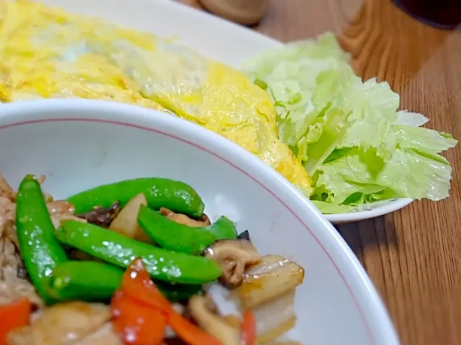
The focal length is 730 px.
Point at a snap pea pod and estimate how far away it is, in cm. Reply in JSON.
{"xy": [136, 248], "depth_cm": 29.0}
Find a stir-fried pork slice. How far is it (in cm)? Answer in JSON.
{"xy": [3, 255], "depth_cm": 29.6}
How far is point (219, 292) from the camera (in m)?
0.307
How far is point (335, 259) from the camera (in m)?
0.307
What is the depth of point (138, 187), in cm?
33.5
